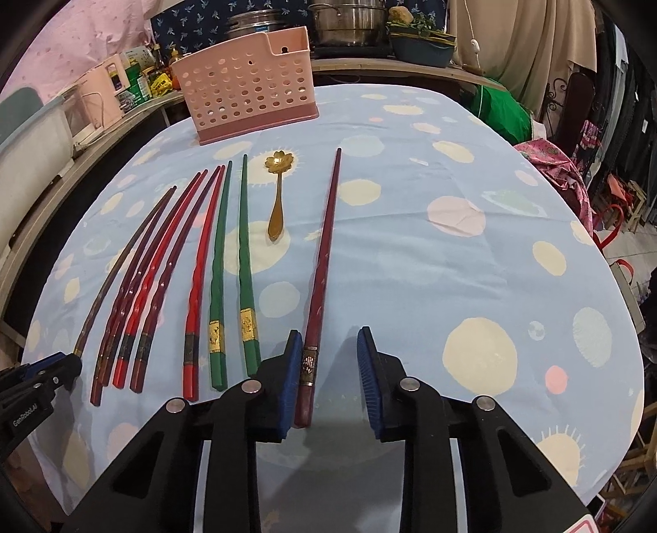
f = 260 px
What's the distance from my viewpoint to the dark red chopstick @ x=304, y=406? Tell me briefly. Close to 10.8 cm.
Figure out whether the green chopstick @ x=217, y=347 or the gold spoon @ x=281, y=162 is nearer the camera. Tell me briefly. The green chopstick is in front.
